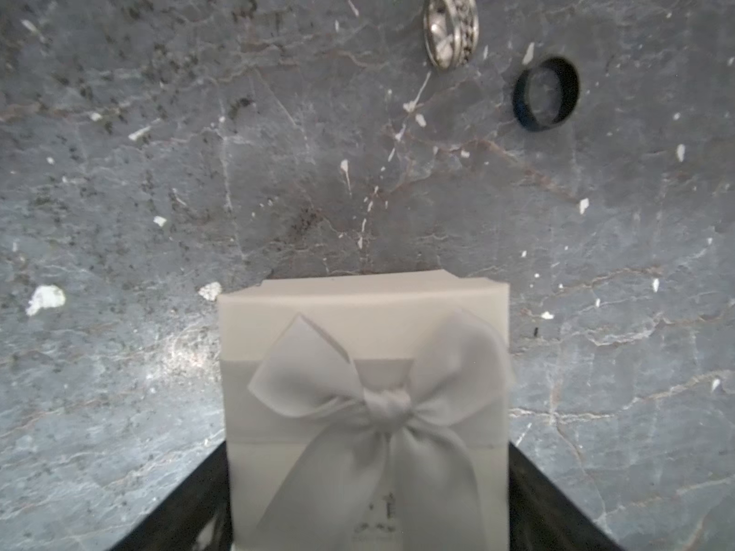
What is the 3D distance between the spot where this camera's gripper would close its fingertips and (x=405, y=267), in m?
0.06

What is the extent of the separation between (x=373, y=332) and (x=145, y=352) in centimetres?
9.6

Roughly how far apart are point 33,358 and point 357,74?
0.15 m

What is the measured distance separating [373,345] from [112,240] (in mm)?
98

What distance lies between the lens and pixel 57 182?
10.0 centimetres

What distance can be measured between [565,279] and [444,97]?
0.304ft

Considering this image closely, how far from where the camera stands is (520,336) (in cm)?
14.2

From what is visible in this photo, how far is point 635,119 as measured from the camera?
129 millimetres

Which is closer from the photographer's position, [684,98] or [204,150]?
[204,150]

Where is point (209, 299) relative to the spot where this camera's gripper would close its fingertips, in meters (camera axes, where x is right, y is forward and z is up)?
(-0.061, 0.020, 0.043)

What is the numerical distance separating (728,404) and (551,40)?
0.22 metres

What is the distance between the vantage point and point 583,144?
128 millimetres

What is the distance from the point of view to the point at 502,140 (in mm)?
121

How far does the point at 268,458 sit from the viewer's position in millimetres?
72

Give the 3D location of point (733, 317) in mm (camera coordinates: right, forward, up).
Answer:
(198, 163, -21)

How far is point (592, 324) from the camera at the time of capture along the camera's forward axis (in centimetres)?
14.8

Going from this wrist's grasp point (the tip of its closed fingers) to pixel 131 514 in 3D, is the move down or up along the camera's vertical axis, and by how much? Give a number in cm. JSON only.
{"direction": "down", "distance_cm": 4.1}

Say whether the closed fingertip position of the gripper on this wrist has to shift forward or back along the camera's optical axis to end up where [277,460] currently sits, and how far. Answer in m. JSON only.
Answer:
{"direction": "back", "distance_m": 0.023}

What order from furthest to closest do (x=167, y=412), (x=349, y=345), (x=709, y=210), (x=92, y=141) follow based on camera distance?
(x=709, y=210) > (x=167, y=412) > (x=92, y=141) > (x=349, y=345)

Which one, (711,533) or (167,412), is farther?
(711,533)

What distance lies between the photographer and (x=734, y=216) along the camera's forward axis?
0.489 feet

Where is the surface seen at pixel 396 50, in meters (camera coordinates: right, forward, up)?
(0.010, 0.108, 0.074)

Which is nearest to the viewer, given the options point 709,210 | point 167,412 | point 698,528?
point 167,412

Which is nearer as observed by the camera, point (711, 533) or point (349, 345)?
point (349, 345)

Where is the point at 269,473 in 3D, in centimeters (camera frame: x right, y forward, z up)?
(-2.3, 7.2, -4.3)

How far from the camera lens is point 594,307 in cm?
14.6
